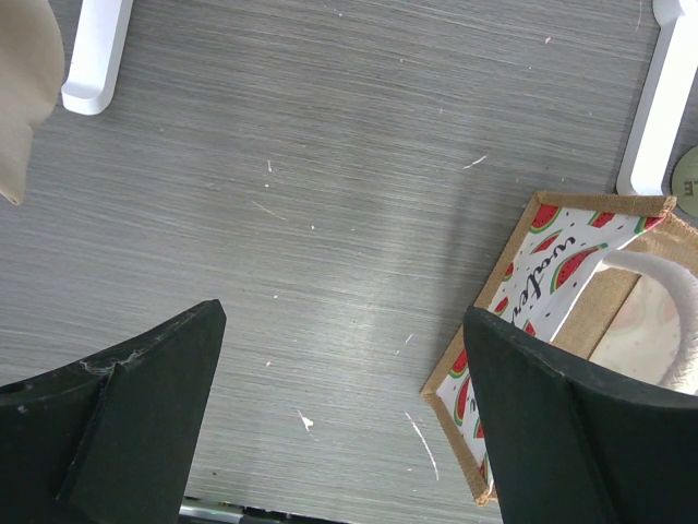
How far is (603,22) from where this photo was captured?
0.37 m

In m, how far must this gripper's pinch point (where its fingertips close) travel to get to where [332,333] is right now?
0.26

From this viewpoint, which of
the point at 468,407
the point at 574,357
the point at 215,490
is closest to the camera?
the point at 574,357

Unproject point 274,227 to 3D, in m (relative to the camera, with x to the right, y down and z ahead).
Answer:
(-0.068, -0.034, 0.391)

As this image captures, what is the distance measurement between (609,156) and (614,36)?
10.4 centimetres

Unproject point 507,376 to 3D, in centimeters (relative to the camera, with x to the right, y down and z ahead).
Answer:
(4.1, 2.9, 11.1)

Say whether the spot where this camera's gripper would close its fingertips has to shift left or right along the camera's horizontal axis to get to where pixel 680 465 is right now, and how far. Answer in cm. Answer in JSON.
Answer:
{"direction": "right", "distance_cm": 4.6}

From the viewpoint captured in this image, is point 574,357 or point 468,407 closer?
point 574,357

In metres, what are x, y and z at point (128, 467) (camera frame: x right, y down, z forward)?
(-0.045, 0.041, 0.086)

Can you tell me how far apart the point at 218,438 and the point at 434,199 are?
12.14 inches

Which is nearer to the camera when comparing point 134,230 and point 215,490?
point 134,230

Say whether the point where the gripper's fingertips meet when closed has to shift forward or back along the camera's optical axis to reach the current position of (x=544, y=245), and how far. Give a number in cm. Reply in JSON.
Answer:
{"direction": "forward", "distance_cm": 19.5}

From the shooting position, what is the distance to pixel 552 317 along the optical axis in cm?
26.6

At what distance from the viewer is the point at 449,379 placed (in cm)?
39.9

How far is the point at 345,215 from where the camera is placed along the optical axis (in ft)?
1.28

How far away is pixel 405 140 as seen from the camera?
38.4 centimetres

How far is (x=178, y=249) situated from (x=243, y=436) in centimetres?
19.0

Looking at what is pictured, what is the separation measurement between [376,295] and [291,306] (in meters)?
0.08

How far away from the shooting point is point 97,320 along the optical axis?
39.9 centimetres

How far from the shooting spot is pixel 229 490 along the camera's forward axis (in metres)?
0.42

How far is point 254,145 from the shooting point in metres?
0.38

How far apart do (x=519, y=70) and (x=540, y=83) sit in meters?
0.02

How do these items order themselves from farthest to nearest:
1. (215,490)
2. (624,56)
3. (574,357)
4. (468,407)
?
(215,490)
(624,56)
(468,407)
(574,357)

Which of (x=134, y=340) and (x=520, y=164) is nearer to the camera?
(x=134, y=340)

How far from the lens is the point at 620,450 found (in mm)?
66

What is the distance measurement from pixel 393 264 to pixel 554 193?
15.3 cm

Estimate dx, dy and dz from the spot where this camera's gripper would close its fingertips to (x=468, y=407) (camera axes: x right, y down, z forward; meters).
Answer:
(0.096, 0.096, 0.186)
